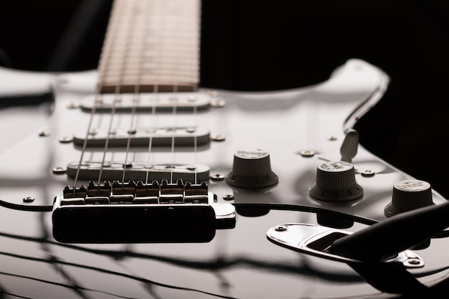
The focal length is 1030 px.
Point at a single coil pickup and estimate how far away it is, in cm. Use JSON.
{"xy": [138, 171], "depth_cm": 51.6}
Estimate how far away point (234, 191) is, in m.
0.503
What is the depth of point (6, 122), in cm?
62.6
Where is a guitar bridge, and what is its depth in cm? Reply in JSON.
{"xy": [140, 213], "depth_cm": 46.6}
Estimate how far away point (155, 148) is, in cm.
56.1
